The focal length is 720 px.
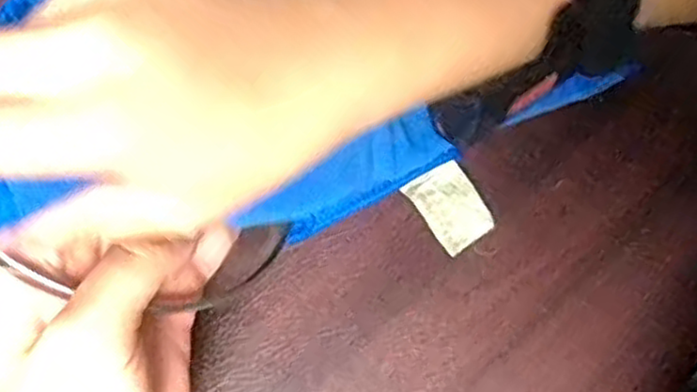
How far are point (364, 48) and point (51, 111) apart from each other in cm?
8.9

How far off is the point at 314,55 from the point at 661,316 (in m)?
0.233

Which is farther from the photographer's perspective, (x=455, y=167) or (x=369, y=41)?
(x=455, y=167)

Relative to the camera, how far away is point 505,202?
0.352 m

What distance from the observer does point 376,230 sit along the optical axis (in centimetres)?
34.5

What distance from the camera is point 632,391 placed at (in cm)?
33.0

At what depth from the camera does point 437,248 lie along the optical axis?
342mm

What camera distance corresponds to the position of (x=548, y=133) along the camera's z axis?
360 millimetres

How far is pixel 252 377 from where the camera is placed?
0.322 meters

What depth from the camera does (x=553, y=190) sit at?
356 mm

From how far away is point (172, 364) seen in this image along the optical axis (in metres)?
0.249

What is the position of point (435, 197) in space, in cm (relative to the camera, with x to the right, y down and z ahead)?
(4.1, 0.1, 34.3)

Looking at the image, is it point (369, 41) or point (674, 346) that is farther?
point (674, 346)

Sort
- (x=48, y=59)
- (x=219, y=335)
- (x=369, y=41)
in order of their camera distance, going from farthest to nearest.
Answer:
1. (x=219, y=335)
2. (x=369, y=41)
3. (x=48, y=59)

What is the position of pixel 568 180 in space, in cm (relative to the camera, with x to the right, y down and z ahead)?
(10.8, -0.8, 35.8)

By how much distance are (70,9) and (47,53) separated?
0.50 inches

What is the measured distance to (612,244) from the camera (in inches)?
13.98

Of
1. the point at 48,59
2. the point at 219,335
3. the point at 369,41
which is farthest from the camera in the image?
the point at 219,335

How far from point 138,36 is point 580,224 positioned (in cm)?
24.6

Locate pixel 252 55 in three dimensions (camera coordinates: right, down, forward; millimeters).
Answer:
(-27, -39, 199)

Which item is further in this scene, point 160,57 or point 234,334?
point 234,334

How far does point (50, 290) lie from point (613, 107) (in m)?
0.277
